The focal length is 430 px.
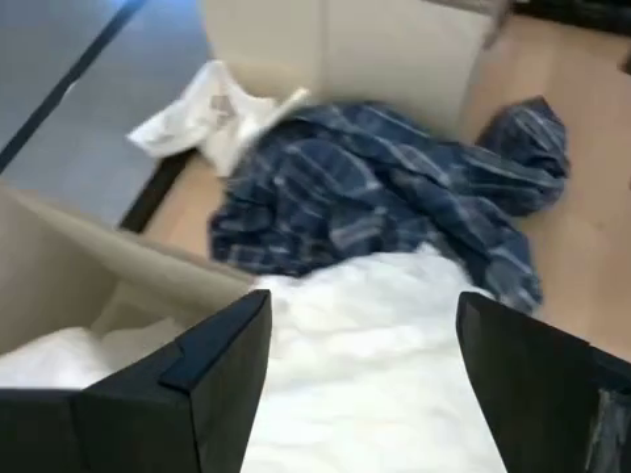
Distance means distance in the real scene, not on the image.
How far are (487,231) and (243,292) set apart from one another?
0.699ft

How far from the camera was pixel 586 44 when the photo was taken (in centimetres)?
57.8

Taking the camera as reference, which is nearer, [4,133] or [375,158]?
[375,158]

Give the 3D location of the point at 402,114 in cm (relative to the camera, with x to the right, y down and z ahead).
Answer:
(8.4, -11.7, 40.9)

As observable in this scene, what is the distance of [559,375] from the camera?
0.066 metres

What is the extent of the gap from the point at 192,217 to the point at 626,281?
0.467 meters

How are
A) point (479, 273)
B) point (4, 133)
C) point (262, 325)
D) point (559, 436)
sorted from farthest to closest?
point (4, 133) → point (479, 273) → point (262, 325) → point (559, 436)

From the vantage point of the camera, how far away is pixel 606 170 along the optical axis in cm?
48.6

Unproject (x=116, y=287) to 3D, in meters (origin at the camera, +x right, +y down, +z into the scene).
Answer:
(-0.216, 0.055, 0.460)

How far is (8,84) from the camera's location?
185.9 centimetres

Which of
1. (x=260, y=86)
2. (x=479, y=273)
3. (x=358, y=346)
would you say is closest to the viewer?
(x=358, y=346)

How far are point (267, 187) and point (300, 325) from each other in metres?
0.234

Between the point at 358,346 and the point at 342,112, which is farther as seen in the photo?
the point at 342,112

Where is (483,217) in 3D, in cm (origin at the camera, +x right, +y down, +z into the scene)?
(14.2, -1.6, 36.1)

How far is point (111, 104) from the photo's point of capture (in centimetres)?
174.9

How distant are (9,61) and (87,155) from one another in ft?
2.479

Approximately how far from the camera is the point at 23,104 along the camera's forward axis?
180.0 cm

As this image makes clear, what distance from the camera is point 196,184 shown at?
51.3 cm

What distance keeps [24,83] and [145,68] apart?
21.56 inches

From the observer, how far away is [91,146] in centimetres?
165.9

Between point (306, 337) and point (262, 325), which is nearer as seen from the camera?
point (262, 325)

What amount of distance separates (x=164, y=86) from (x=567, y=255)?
173.4 centimetres

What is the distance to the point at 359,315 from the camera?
0.225m
